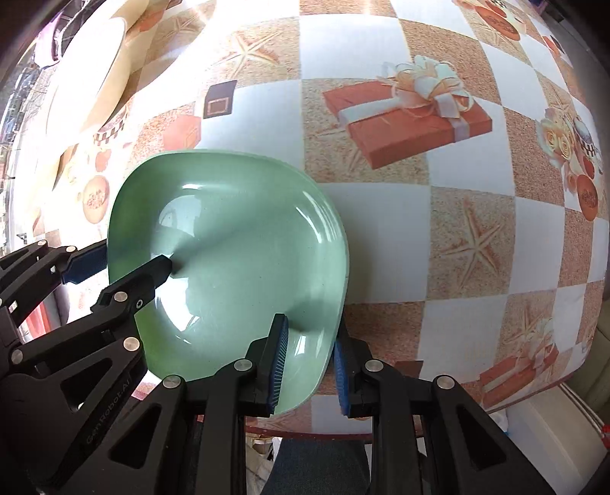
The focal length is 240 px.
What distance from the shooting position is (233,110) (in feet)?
0.369

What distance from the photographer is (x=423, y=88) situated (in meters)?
0.096

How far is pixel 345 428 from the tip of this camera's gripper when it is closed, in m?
0.091

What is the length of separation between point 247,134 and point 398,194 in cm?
8.7

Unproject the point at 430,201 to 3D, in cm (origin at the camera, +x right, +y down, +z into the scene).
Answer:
(6.5, -3.1, 10.9)

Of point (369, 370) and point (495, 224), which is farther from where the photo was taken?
point (495, 224)

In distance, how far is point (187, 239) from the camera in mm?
123

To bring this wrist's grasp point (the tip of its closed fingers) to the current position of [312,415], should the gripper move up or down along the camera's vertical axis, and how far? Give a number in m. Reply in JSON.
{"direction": "down", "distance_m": 0.071}

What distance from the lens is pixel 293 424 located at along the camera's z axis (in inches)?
5.66

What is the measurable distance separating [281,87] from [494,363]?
231mm

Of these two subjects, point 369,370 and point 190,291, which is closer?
point 369,370

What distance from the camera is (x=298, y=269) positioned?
11.3 cm

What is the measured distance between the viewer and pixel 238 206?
11.1 centimetres

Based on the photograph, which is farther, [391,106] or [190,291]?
[190,291]

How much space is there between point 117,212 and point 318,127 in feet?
0.395

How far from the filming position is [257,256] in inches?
4.63

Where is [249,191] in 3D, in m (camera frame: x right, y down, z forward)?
(-0.027, -0.032, 0.106)

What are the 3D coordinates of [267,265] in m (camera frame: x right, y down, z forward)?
(-0.020, 0.003, 0.117)

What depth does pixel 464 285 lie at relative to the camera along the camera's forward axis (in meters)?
0.114

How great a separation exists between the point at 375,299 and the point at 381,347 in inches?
1.21

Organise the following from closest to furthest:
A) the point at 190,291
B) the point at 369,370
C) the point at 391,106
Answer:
1. the point at 369,370
2. the point at 391,106
3. the point at 190,291

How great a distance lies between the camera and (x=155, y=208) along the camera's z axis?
11.7 cm

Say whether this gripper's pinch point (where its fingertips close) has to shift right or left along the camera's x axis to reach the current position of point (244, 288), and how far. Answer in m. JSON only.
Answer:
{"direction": "left", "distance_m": 0.034}

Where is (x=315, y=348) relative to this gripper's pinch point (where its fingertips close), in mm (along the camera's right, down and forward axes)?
(3, 8, -16)

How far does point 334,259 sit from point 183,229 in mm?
86

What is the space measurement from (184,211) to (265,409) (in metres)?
0.108

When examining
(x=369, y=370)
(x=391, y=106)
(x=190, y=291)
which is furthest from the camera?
(x=190, y=291)
